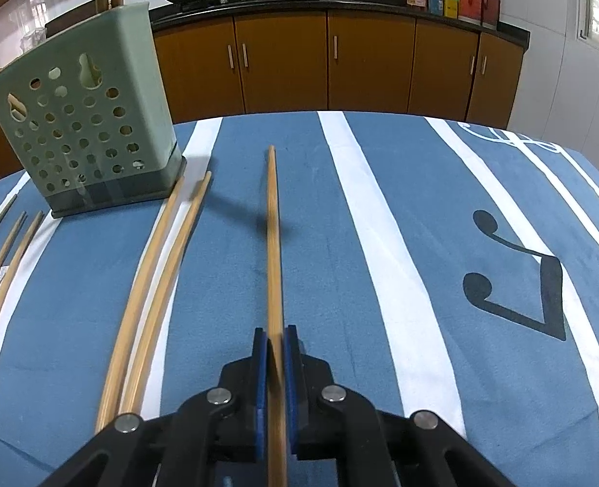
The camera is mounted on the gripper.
Prompt: Judging from the image, how far is point (56, 106) from point (78, 270) (millimetres)?
Response: 116 millimeters.

Prompt: Length of the straight line joining point (344, 306) and point (469, 232) (millimetres)?
Response: 111 millimeters.

Prompt: From the camera's viewpoint, is point (177, 427) closer in than point (78, 270)?
Response: Yes.

Prompt: Okay, how far behind point (317, 404) does point (56, 106) sit (millimetres)?
Response: 64 millimeters.

Prompt: Would you say point (344, 306) is behind point (469, 232), depth-wise, from the camera's view?
Response: No.

